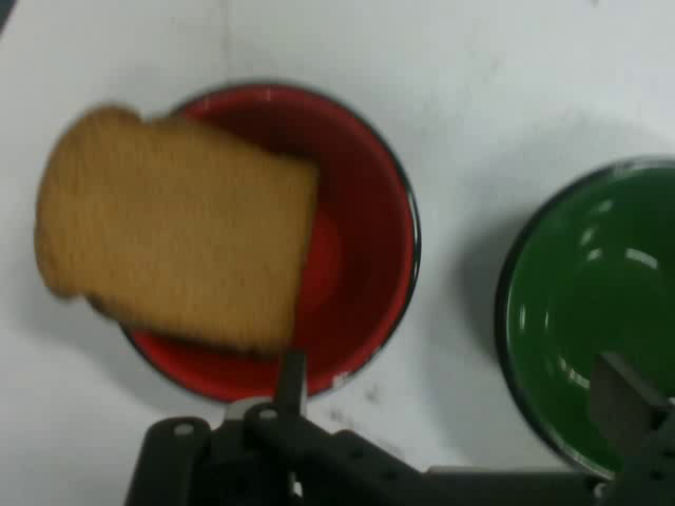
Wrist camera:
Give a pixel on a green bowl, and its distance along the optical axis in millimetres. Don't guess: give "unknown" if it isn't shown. (591, 307), 343 millimetres
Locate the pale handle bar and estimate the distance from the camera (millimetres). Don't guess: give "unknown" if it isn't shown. unknown
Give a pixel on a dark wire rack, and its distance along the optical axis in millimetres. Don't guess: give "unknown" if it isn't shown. unknown
